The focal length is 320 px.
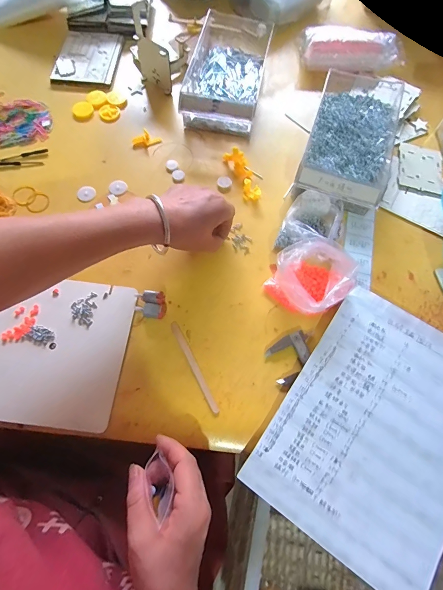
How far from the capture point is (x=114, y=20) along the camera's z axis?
2.065 feet

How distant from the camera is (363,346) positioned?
39.4 centimetres

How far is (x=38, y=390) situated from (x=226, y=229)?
309 mm

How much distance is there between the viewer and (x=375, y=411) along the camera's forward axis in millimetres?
368

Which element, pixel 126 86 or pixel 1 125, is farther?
pixel 126 86

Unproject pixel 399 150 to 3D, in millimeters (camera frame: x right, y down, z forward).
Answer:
(303, -245, 545)

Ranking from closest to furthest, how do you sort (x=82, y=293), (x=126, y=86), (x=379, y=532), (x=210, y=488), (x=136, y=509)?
(x=136, y=509) → (x=379, y=532) → (x=82, y=293) → (x=210, y=488) → (x=126, y=86)

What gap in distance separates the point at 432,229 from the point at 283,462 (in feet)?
1.332

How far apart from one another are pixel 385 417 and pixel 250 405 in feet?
0.501

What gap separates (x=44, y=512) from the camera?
0.321 metres

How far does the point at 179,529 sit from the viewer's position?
0.285 m

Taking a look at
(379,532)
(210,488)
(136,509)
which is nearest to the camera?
(136,509)

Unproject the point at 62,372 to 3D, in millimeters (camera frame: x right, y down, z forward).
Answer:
(-191, 94, 383)

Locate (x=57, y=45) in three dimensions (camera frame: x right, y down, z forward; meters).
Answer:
(-0.321, -0.489, 0.614)

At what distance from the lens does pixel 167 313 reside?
41.6 cm

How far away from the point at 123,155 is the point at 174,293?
0.878 feet

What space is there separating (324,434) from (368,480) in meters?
0.063

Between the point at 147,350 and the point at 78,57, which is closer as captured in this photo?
the point at 147,350

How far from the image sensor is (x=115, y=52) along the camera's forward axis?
0.615 meters

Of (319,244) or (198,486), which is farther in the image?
(319,244)

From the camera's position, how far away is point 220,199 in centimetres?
38.1

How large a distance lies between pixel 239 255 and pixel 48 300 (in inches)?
10.36

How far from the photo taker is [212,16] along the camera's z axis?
58.8cm
